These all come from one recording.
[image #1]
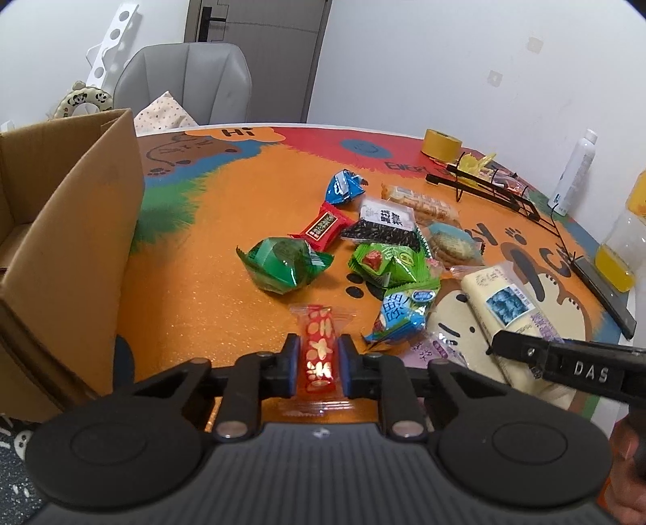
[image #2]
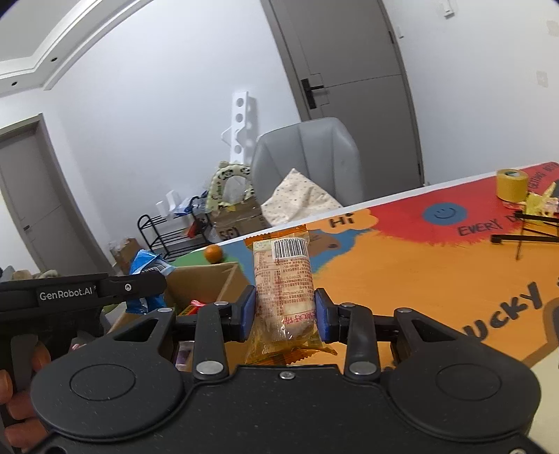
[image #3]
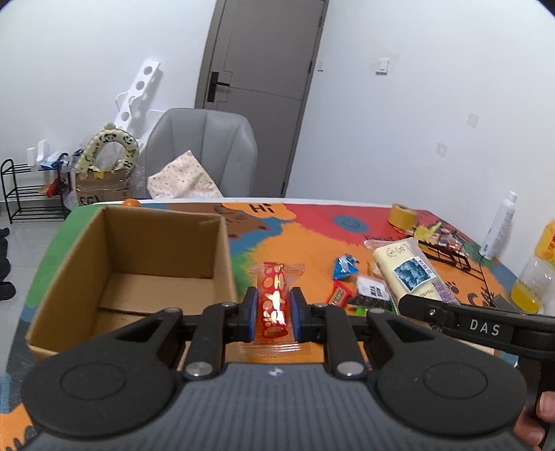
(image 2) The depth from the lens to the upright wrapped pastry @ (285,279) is 0.142 meters.
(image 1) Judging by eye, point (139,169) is 0.197 meters from the camera.
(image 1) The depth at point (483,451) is 0.048 meters.
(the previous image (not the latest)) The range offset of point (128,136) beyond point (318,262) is 1.423 meters.
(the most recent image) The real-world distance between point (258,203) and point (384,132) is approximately 0.956 meters.
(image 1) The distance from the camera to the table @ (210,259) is 0.215 meters.
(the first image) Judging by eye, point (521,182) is 0.659 meters from the camera.
